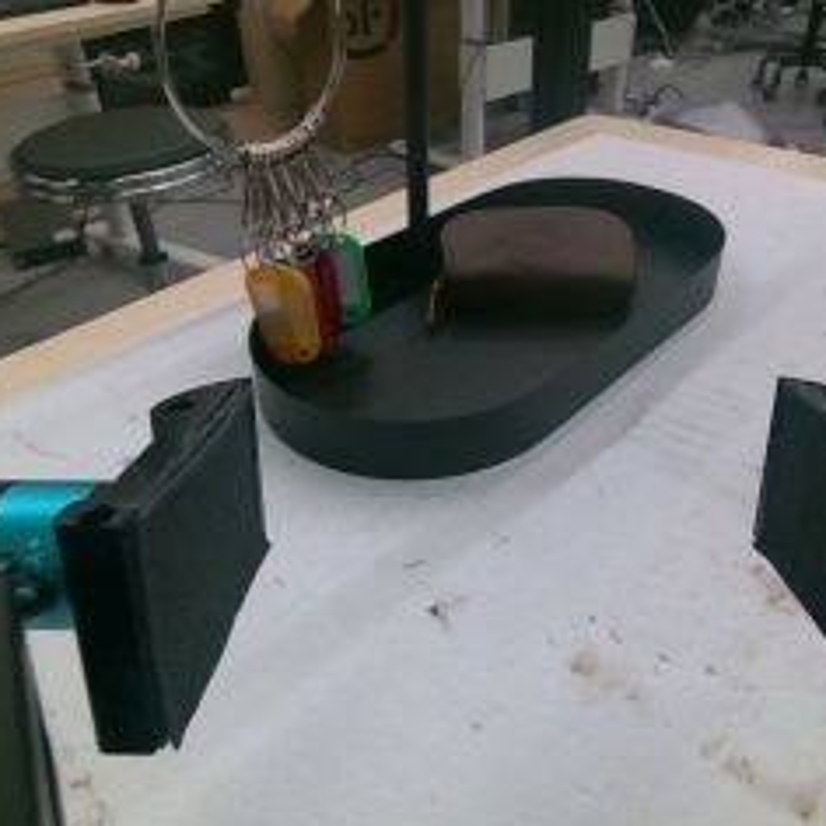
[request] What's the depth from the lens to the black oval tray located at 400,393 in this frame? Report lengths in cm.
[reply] Looks like 35.6 cm.
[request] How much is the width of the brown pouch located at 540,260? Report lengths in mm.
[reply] It measures about 102 mm.
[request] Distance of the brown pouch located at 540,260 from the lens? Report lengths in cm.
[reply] I'd estimate 40.9 cm.
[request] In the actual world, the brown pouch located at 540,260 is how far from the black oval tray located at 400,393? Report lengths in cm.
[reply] Just about 11.6 cm.
